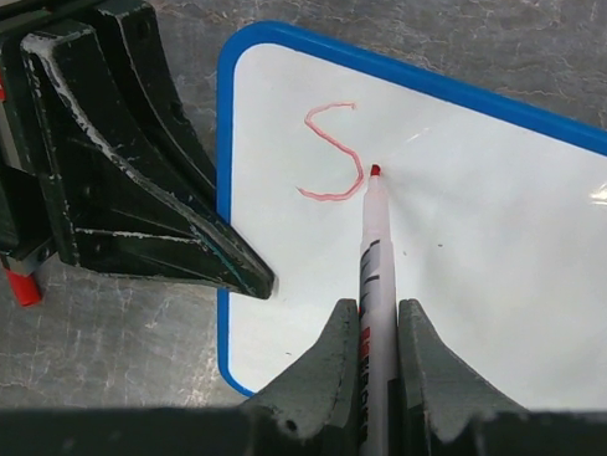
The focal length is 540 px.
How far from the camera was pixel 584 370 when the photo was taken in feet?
0.683

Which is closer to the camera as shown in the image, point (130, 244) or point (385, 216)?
point (385, 216)

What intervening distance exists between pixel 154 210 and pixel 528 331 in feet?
0.514

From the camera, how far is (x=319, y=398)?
3.17 inches

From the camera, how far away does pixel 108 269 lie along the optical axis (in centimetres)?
23.9

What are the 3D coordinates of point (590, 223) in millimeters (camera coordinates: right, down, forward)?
(94, -2, 164)

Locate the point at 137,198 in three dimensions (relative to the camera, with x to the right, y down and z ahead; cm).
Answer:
(-6.3, -1.1, 22.1)

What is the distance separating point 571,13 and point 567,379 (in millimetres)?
228

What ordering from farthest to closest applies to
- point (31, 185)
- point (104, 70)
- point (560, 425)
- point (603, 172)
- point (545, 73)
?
point (545, 73) > point (31, 185) > point (104, 70) > point (603, 172) > point (560, 425)

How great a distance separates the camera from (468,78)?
0.322 meters

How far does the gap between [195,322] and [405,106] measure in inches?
8.76

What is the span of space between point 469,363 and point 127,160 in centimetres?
16.2

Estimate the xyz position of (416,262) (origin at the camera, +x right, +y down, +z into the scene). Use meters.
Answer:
(0.044, 0.013, 0.201)

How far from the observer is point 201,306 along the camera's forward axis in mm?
340

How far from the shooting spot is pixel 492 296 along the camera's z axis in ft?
0.655

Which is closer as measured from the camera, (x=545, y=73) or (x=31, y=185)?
(x=31, y=185)

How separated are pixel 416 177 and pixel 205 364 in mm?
211

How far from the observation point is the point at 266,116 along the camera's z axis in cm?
18.5

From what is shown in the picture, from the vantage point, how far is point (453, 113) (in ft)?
0.520

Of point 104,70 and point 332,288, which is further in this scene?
point 332,288

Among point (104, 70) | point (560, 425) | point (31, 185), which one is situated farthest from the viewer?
point (31, 185)

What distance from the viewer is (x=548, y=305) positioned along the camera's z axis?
0.634ft

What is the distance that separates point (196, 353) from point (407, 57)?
223 millimetres
